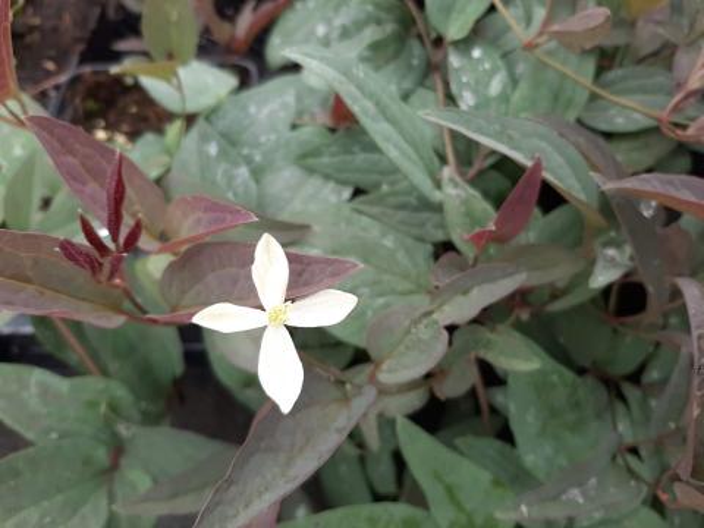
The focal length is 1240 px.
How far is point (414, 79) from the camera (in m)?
0.44
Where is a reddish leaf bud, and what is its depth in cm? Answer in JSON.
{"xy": [115, 198], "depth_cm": 30.4}
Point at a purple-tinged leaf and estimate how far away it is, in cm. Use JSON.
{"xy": [624, 211], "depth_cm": 34.8}
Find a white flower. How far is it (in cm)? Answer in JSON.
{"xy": [276, 320], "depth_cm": 29.2}
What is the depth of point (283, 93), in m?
0.46
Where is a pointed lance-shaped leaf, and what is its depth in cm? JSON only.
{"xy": [236, 276], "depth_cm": 31.6}
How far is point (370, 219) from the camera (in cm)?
39.7
